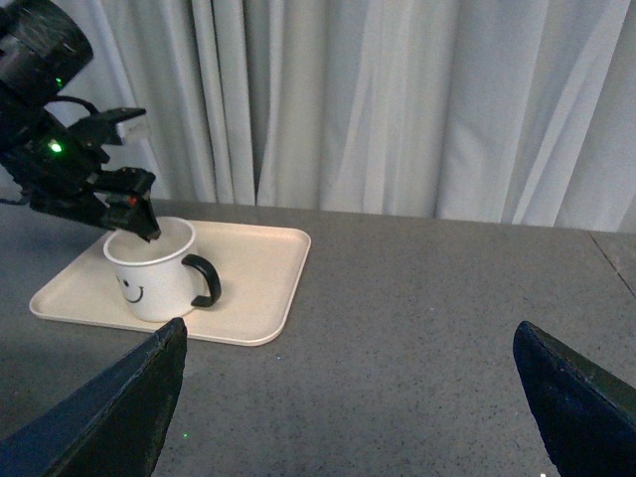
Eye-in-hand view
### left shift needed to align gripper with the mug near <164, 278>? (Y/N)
Y

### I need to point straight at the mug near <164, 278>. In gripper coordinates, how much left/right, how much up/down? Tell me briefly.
You'd move 168 mm to the left and 166 mm down.

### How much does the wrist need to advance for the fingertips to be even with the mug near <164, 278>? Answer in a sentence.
For the fingertips to be even with the mug near <164, 278>, the arm must advance 258 mm.

